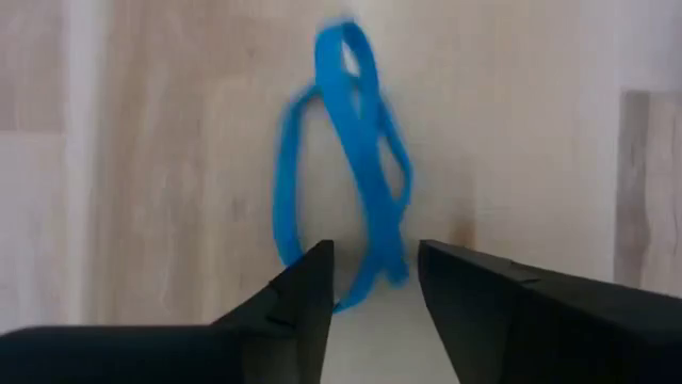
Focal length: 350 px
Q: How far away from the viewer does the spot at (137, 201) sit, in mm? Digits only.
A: 107
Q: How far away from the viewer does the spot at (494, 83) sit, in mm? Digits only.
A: 108
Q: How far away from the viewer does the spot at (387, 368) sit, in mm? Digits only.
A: 110
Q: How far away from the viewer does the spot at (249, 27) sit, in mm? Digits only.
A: 107
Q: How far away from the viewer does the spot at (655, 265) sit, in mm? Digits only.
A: 110
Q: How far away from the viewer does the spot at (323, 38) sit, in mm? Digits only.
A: 107
